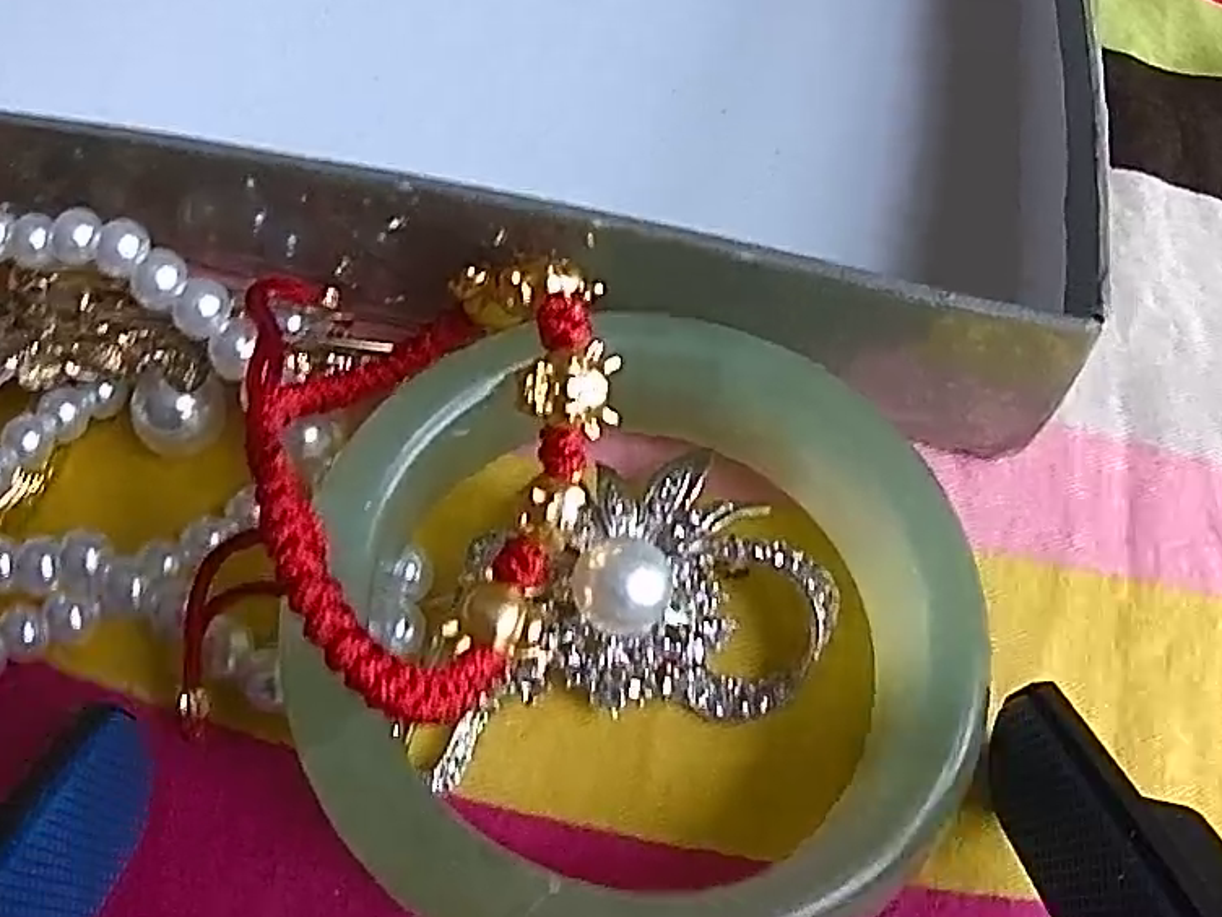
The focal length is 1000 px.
Along the viewing direction, how far away is the pearl pendant at 624,584 in cm? Answer: 11.1cm
What's the grasp width for the pearl pendant at 624,584 in cm? Answer: 1.2cm
